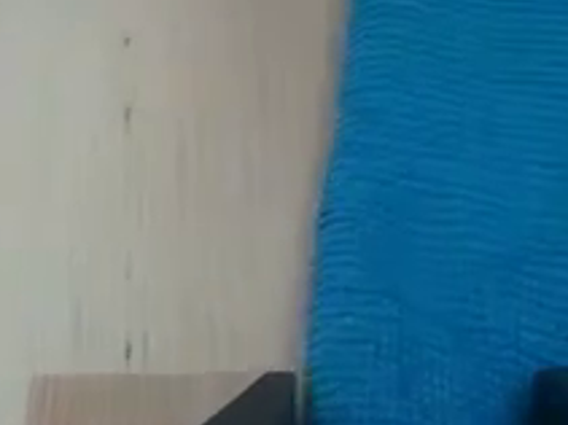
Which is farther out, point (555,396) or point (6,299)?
point (6,299)
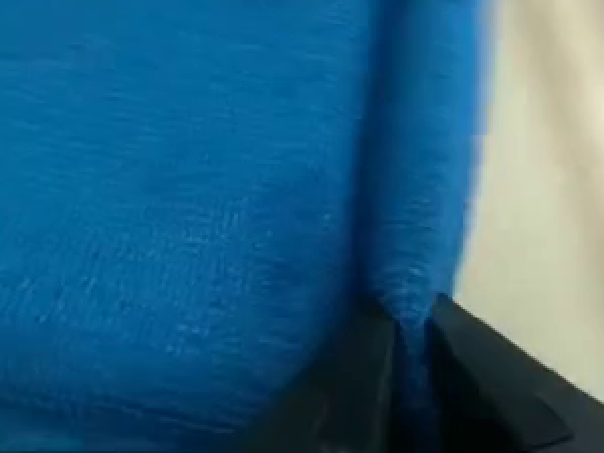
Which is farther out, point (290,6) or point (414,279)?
point (290,6)
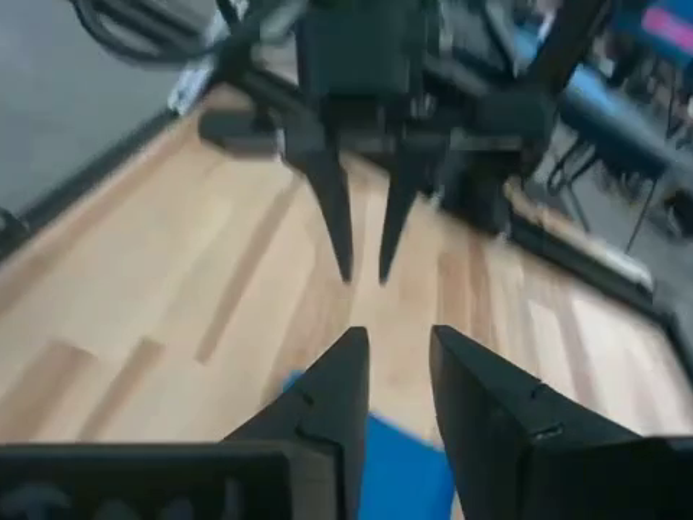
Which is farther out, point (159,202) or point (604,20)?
point (604,20)
